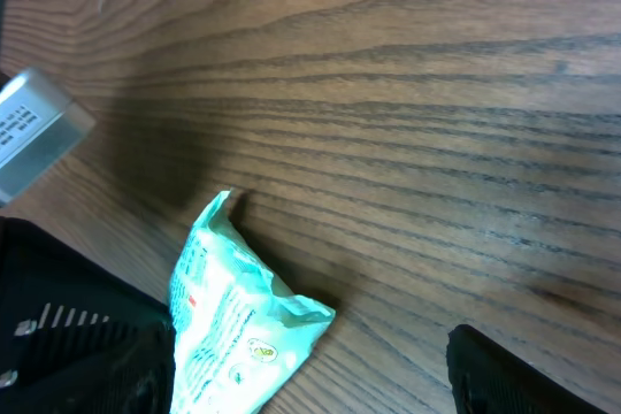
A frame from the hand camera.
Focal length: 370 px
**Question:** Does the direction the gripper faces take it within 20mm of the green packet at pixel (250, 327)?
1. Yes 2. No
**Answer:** 2

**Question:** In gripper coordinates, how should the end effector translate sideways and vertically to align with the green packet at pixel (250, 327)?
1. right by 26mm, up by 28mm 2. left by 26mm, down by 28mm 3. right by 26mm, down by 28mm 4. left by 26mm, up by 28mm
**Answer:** 2

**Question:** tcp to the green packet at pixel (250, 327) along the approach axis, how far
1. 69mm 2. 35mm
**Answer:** 2

